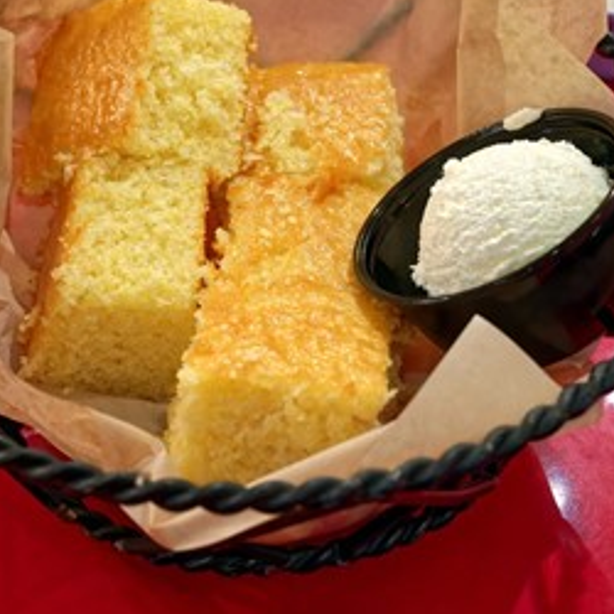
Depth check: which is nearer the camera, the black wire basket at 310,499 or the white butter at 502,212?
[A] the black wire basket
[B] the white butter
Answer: [A]
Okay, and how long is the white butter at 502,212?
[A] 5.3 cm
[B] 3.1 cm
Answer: [A]
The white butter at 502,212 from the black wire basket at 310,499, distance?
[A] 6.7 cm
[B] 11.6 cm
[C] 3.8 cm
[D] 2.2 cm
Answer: [B]
